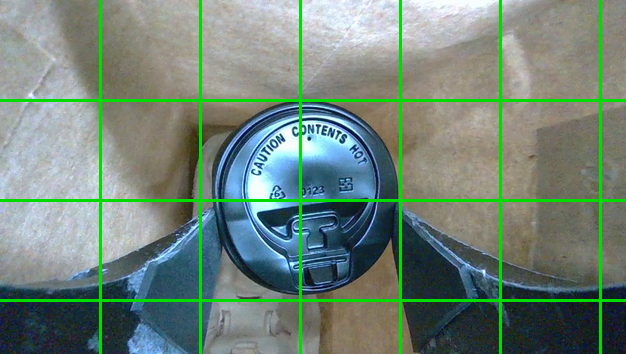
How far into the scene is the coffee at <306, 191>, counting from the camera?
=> 4.6 inches
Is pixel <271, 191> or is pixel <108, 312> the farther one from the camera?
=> pixel <271, 191>
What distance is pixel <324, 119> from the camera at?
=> 4.5 inches
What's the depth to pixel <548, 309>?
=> 1.6 inches
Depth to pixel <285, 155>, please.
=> 4.5 inches
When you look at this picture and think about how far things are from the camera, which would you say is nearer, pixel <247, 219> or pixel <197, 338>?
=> pixel <197, 338>
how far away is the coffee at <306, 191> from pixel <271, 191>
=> 0.5 inches
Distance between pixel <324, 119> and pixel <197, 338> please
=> 3.1 inches
